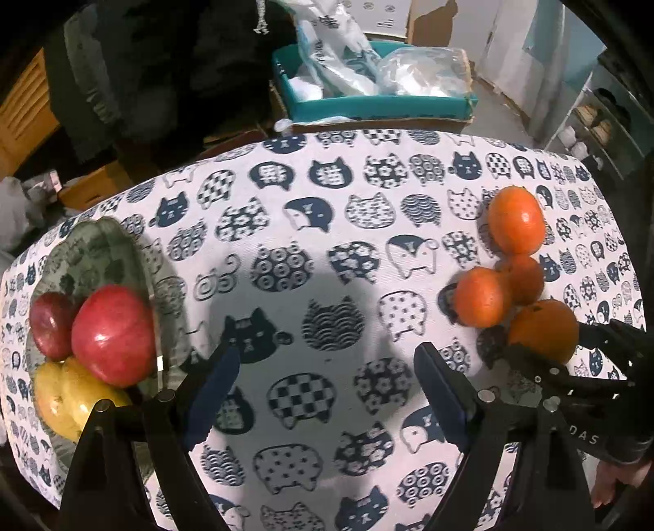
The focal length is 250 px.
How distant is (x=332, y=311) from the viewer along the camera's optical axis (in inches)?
6.37

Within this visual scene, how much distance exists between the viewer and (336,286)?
0.166 metres

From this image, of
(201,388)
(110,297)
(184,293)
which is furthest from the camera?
(184,293)

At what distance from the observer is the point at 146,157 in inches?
21.43

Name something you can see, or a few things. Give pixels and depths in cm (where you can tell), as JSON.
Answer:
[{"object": "glass plate", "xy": [102, 245]}, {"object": "teal box", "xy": [368, 106], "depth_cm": 30.7}, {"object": "held orange", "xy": [544, 329]}]

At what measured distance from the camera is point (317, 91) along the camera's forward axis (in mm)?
345

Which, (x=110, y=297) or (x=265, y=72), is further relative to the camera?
(x=265, y=72)

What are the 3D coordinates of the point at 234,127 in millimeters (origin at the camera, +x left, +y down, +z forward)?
(252, -412, 575)

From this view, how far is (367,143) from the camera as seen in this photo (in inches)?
8.35

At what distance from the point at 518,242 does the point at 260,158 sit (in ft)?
0.770

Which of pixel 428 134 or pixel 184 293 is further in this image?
pixel 428 134

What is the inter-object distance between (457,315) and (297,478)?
0.534ft

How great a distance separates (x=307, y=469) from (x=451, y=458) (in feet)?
0.347

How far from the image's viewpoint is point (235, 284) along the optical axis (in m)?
0.161

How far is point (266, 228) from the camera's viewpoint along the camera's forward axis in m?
0.173

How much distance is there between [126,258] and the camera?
7.21 inches

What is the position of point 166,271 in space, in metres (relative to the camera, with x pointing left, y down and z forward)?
(0.130, -0.003, 0.175)

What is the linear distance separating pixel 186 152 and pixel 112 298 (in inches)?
24.35
